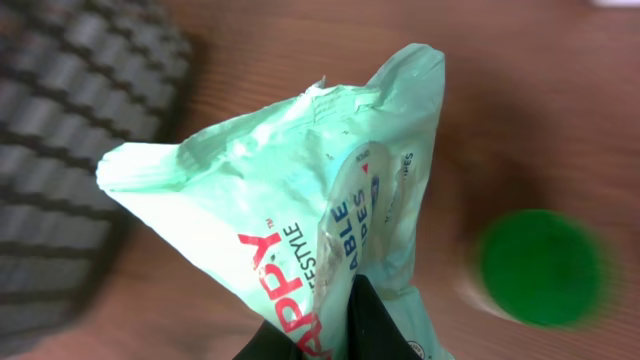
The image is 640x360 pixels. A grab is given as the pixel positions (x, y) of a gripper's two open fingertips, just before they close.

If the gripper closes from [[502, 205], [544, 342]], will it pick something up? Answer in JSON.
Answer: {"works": true}

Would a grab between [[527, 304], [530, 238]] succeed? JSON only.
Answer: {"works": false, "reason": "too_narrow"}

